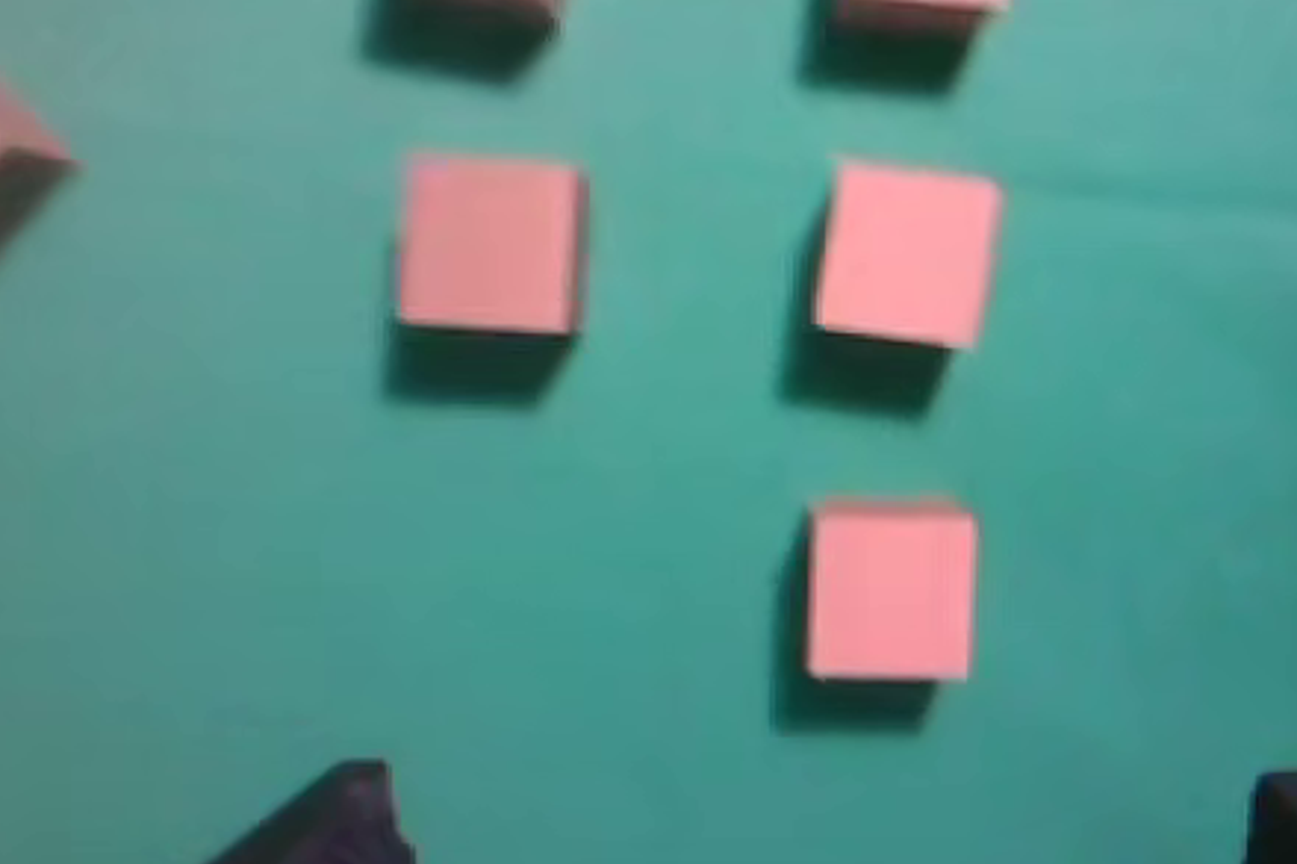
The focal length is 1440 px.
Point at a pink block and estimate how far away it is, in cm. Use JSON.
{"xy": [906, 266], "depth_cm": 25.3}
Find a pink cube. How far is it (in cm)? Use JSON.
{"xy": [894, 564], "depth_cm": 26.0}
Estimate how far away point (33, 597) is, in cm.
27.9
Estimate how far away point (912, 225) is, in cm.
25.3
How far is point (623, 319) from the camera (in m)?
0.282
